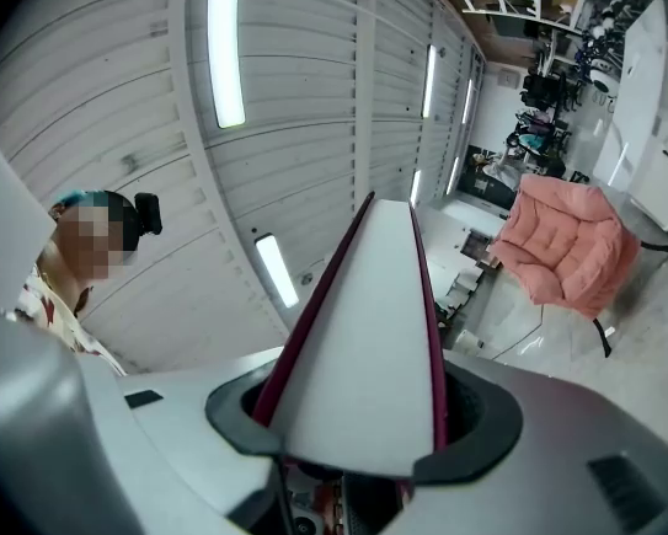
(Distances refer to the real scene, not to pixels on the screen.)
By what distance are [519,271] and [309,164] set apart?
2266 millimetres

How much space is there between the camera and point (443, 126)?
3456 mm

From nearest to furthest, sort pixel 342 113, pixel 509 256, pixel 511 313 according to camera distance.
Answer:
1. pixel 509 256
2. pixel 342 113
3. pixel 511 313

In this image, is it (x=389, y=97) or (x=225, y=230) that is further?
(x=389, y=97)

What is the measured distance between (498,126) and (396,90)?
450.0 centimetres

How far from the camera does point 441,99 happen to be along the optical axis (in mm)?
2775

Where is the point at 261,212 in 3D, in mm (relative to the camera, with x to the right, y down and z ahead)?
(-813, -602, 1970)

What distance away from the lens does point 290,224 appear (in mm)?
2332

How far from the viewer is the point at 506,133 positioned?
336.4 centimetres

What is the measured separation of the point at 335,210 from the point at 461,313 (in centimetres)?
561.7

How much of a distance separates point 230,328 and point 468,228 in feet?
19.873

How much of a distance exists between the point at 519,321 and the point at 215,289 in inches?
239.22

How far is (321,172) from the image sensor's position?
7.251 ft

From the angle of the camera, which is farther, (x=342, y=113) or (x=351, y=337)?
(x=342, y=113)

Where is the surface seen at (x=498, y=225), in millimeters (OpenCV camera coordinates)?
(4864, -1205, 4160)

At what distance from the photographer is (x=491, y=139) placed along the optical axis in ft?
12.442

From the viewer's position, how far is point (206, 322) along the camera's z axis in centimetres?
210.5

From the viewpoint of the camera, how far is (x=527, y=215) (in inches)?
31.99

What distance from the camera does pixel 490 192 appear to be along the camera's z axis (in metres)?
4.603

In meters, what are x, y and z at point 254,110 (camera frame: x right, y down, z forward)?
(-0.769, -1.393, 1.311)

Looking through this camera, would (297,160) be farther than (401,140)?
No

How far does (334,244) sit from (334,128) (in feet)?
5.814

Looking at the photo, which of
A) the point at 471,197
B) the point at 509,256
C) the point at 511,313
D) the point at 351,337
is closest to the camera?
the point at 351,337
